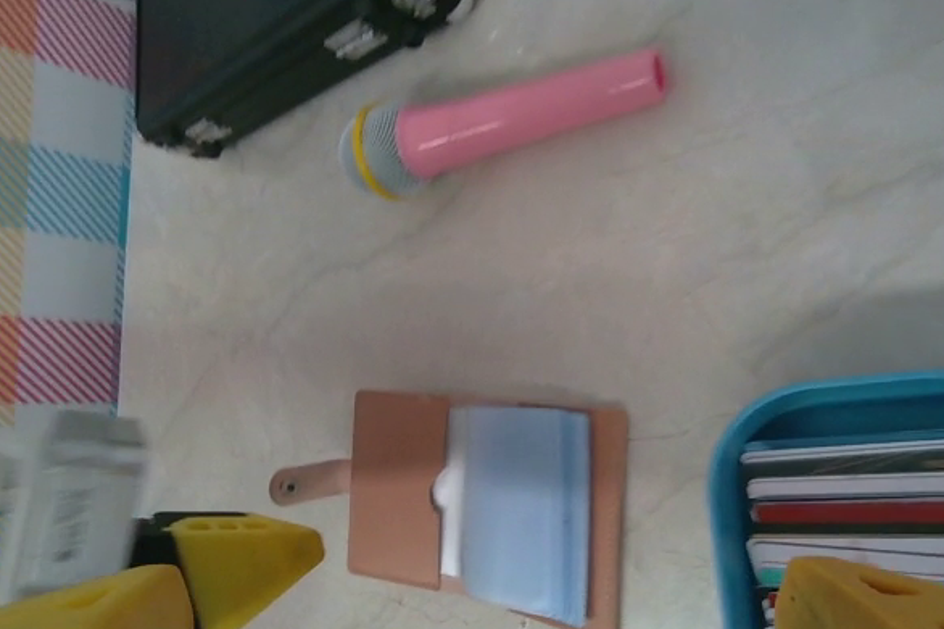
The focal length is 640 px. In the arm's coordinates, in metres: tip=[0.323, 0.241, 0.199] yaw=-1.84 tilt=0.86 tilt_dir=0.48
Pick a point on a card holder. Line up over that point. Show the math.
Card holder: pixel (487, 510)
Going straight down, the gripper lands at: (767, 505)
Gap right in the image ≈ -0.141 m
Gap up in the image ≈ -0.012 m
Image right, in the arm's axes = (cos(yaw), sin(yaw)) = (cos(-1.84), sin(-1.84)) = (-0.266, -0.964)
Image up, in the arm's axes = (-sin(yaw), cos(yaw)) = (0.964, -0.266)
Move = gap right × image right + gap up × image up = -0.141 × (-0.266, -0.964) + (-0.012) × (0.964, -0.266) = (0.026, 0.139) m
New position = tip + move = (0.323, 0.241) + (0.026, 0.139) = (0.349, 0.380) m
Length of the move = √(0.026² + 0.139²) = 0.141 m
Lined up before the move (within 0.02 m)? 0.141 ≥ 0.02, so no
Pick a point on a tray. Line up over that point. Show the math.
Tray: pixel (733, 502)
Going straight down, the gripper lands at: (767, 505)
Gap right in the image ≈ -0.009 m
Gap up in the image ≈ 0.000 m
Image right, in the arm's axes = (cos(yaw), sin(yaw)) = (cos(-1.84), sin(-1.84)) = (-0.266, -0.964)
Image up, in the arm's axes = (-sin(yaw), cos(yaw)) = (0.964, -0.266)
Move = gap right × image right + gap up × image up = -0.009 × (-0.266, -0.964) + 0.000 × (0.964, -0.266) = (0.002, 0.009) m
New position = tip + move = (0.323, 0.241) + (0.002, 0.009) = (0.325, 0.250) m
Length of the move = √(0.002² + 0.009²) = 0.009 m
Lined up before the move (within 0.02 m)? 0.009 < 0.02, so yes
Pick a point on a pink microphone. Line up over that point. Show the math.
Pink microphone: pixel (511, 115)
Going straight down, the gripper lands at: (767, 505)
Gap right in the image ≈ -0.097 m
Gap up in the image ≈ 0.172 m
Image right, in the arm's axes = (cos(yaw), sin(yaw)) = (cos(-1.84), sin(-1.84)) = (-0.266, -0.964)
Image up, in the arm's axes = (-sin(yaw), cos(yaw)) = (0.964, -0.266)
Move = gap right × image right + gap up × image up = -0.097 × (-0.266, -0.964) + 0.172 × (0.964, -0.266) = (0.192, 0.048) m
New position = tip + move = (0.323, 0.241) + (0.192, 0.048) = (0.515, 0.289) m
Length of the move = √(0.192² + 0.048²) = 0.198 m
Lined up before the move (within 0.02 m)? 0.198 ≥ 0.02, so no
